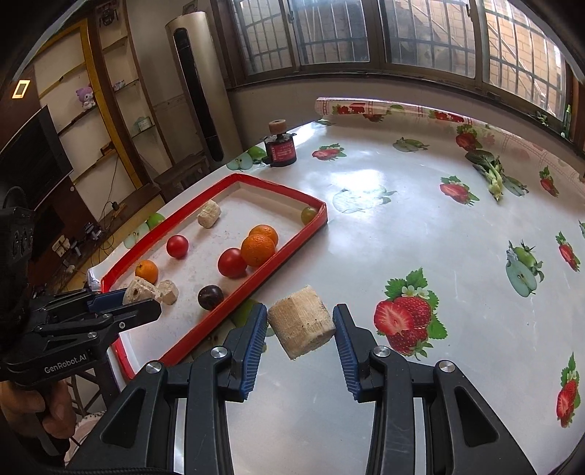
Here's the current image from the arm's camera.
Q: If the camera faces along -z, as in OpenGL, which would have the larger z coordinate, the cork lid or the orange at (x=259, y=248)?
1) the orange 2) the cork lid
A: 1
Q: Cutting away the image from the bottom up, is the cork lid gone before the tomato at (x=232, y=266)?
1) yes 2) no
A: 2
